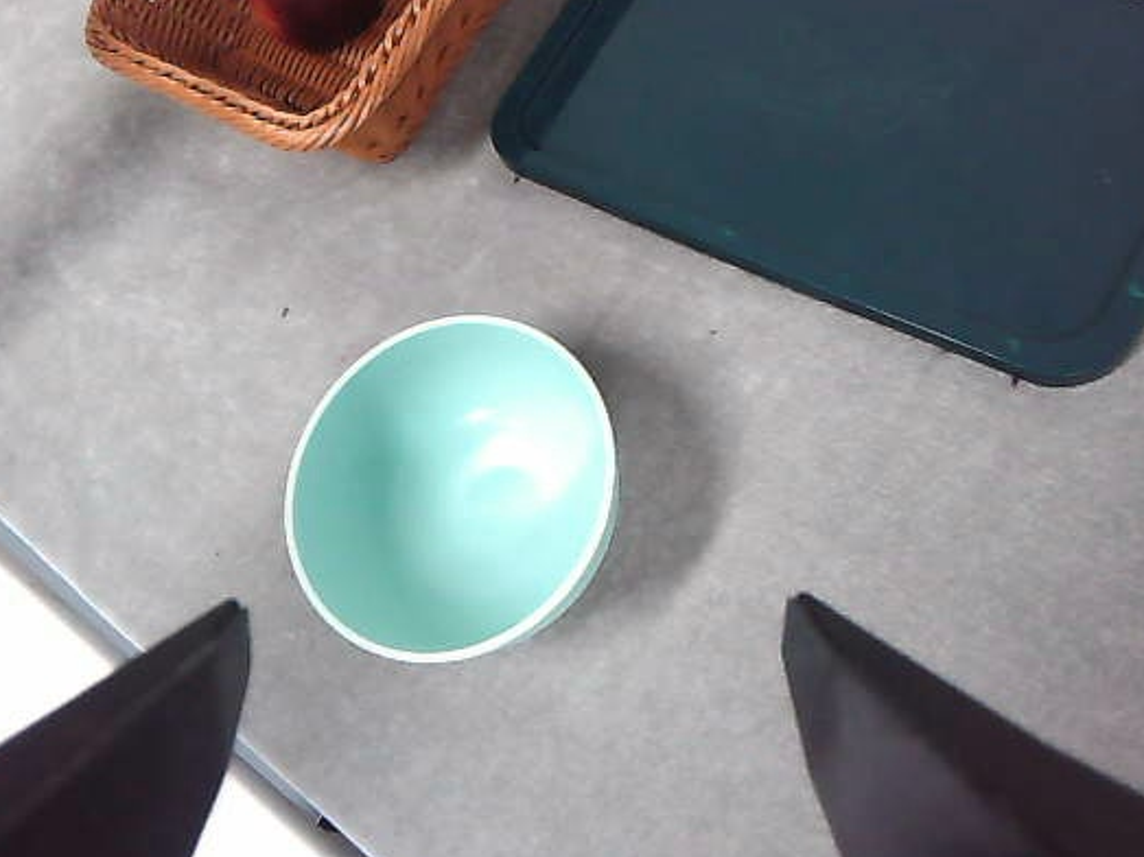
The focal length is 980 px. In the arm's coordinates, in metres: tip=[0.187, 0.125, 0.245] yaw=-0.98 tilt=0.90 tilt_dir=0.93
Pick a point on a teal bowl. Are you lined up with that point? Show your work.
Teal bowl: at (451, 471)
Going straight down, the gripper lands at: (790, 789)
Offset right in the picture: about -0.115 m
Offset up in the picture: about 0.118 m
Picture right, in the arm's axes = (cos(yaw), sin(yaw)) = (cos(-0.98), sin(-0.98)) = (0.557, -0.830)
Picture up, in the arm's axes = (-sin(yaw), cos(yaw)) = (0.830, 0.557)
Move = offset right * picture right + offset up * picture up = -0.115 * (0.557, -0.830) + 0.118 * (0.830, 0.557) = (0.034, 0.161) m
New position = tip + move = (0.187, 0.125) + (0.034, 0.161) = (0.221, 0.286) m
Length of the move = sqrt(0.034^2 + 0.161^2) = 0.165 m
Lined up (within 0.02 m)? 0.165 >= 0.02, so no
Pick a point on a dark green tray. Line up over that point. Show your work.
Dark green tray: at (924, 123)
Going straight down, the gripper lands at: (790, 789)
Offset right in the picture: about 0.078 m
Offset up in the picture: about 0.229 m
Picture right, in the arm's axes = (cos(yaw), sin(yaw)) = (cos(-0.98), sin(-0.98)) = (0.557, -0.830)
Picture up, in the arm's axes = (-sin(yaw), cos(yaw)) = (0.830, 0.557)
Move = offset right * picture right + offset up * picture up = 0.078 * (0.557, -0.830) + 0.229 * (0.830, 0.557) = (0.234, 0.063) m
New position = tip + move = (0.187, 0.125) + (0.234, 0.063) = (0.421, 0.188) m
Length of the move = sqrt(0.234^2 + 0.063^2) = 0.242 m
Lined up before moving (within 0.02 m)? 0.242 >= 0.02, so no
